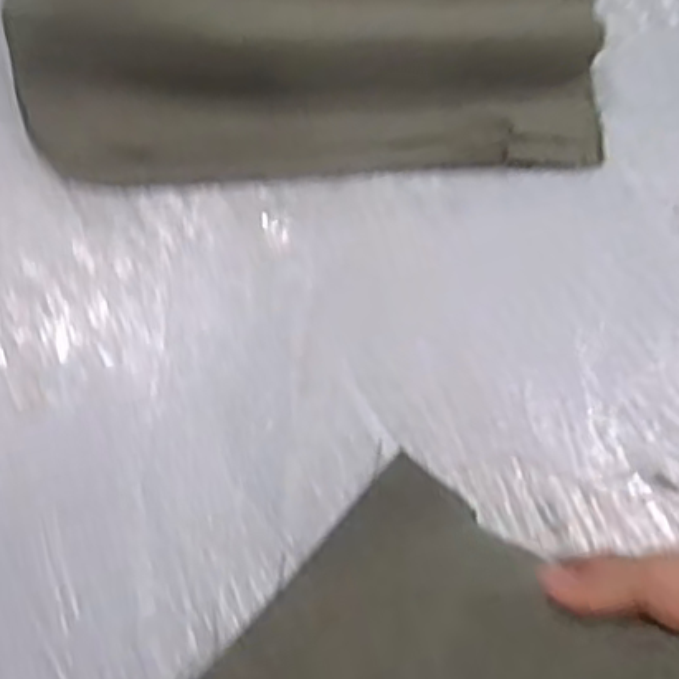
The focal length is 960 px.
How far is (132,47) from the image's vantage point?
730 mm

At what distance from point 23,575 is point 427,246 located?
38.3 cm

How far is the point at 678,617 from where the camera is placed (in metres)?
0.499

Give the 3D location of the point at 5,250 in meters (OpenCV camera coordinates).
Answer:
(-0.266, -0.072, 0.752)

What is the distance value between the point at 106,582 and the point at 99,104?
0.363 metres

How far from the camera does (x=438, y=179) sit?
30.39 inches

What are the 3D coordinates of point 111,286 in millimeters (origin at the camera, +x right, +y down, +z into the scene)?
(-181, -44, 755)

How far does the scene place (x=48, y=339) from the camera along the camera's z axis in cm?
73.7

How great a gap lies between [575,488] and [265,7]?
0.434 metres

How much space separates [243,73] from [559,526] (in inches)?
16.37

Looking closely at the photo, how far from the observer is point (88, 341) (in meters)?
0.739

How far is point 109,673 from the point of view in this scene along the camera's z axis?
0.671 meters

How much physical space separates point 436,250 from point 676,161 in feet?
0.690

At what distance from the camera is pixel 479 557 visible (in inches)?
24.77

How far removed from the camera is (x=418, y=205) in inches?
30.27

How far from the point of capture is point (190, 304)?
74.9 centimetres

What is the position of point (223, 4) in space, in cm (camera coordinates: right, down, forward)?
(-9.1, -26.4, 73.0)

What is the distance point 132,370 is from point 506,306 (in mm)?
292
